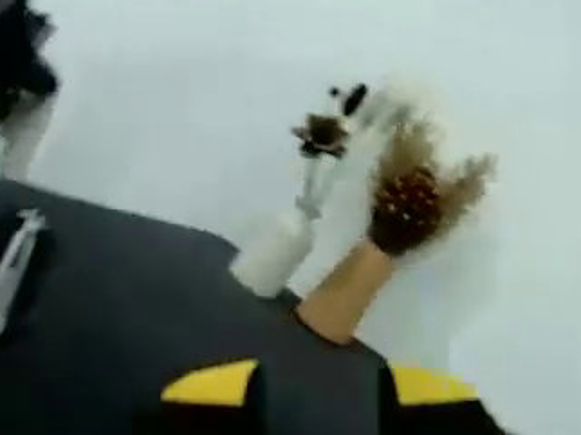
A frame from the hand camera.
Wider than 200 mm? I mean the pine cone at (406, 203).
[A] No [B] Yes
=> A
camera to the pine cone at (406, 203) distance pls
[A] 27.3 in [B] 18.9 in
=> B
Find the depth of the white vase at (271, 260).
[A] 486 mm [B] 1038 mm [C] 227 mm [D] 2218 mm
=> A
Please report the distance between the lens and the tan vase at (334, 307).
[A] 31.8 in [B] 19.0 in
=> B
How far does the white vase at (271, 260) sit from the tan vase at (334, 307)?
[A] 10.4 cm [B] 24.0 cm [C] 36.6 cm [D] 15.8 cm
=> A
